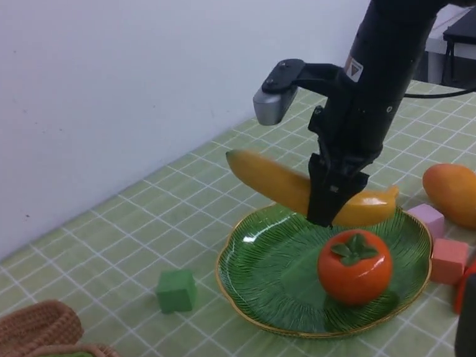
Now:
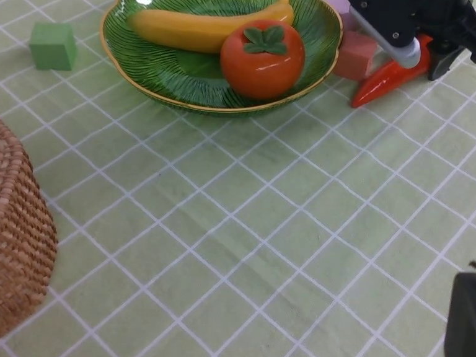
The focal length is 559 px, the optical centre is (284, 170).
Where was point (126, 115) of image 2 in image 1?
[241, 348]
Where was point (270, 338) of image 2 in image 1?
out of view
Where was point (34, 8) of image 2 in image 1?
[158, 256]
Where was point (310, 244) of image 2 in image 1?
out of view
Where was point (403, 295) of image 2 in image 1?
out of view
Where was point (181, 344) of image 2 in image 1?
out of view
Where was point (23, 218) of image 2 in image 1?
out of view
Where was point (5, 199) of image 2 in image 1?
out of view
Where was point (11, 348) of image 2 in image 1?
out of view
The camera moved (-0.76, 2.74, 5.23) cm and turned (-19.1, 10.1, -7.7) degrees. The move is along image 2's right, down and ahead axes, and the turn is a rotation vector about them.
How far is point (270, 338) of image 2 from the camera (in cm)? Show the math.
Match in image 1: out of view, so can't triangulate
Depth by eye: about 43.1 cm
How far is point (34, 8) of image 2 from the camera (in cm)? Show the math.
Match in image 1: (158, 256)
Lens distortion: small
Without the rotation = (158, 256) rotated by (19.1, -10.1, 7.7) degrees = (48, 41)
Parallax in y = 41 - 8 = 33 px
Pixels from centre = 41 - 170 = -129 px
Depth = (focal length * move down - pixels from centre * move ahead) / parallax = (559 * 2.74 - (-129) * 5.23) / 33 = (1531.66 - (-674.67)) / 33 = 2206.33 / 33 = 66.9 cm
